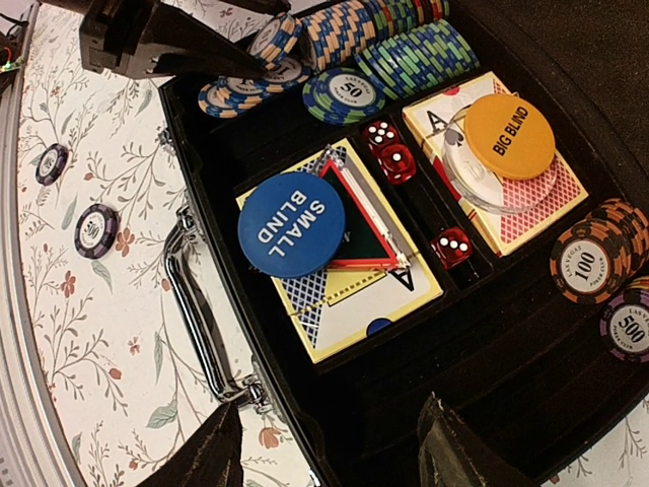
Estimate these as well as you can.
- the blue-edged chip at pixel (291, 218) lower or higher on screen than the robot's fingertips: higher
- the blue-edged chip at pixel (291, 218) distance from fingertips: 84 millimetres
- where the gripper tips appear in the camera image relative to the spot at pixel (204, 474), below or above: above
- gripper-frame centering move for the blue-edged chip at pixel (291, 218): 16 millimetres to the left and 33 millimetres up
